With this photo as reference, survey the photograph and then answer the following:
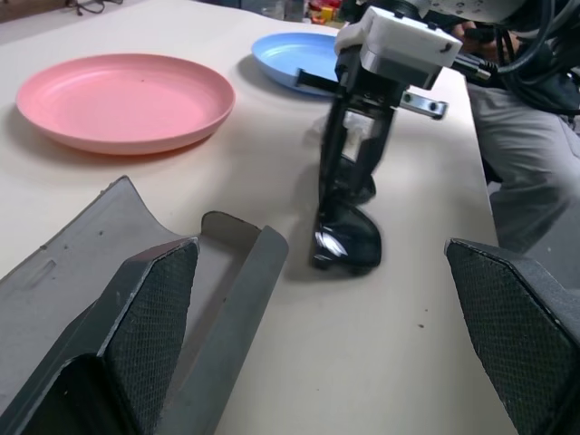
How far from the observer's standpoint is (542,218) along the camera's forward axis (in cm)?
86.1

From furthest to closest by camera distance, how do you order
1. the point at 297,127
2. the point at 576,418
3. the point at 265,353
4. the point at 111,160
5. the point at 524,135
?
the point at 524,135, the point at 297,127, the point at 111,160, the point at 265,353, the point at 576,418

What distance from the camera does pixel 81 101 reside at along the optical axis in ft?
1.153

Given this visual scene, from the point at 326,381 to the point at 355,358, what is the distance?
21mm

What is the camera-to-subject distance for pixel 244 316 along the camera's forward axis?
167 millimetres

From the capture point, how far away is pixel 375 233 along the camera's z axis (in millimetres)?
241

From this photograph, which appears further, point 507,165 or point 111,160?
point 507,165

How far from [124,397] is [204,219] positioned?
18.0 centimetres

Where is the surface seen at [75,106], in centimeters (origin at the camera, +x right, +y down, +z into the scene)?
(-21.0, -11.1, 34.4)

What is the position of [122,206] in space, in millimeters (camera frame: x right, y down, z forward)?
(-103, -8, 217)

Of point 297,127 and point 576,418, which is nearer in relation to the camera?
point 576,418

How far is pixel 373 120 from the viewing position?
235 mm

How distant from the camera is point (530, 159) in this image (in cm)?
86.6

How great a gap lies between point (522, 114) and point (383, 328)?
0.946 meters

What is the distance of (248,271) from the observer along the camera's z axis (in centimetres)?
18.6

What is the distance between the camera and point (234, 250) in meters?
0.233

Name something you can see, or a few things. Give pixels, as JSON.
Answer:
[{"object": "case", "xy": [91, 263]}]

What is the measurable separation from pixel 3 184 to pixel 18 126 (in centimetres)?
8.9
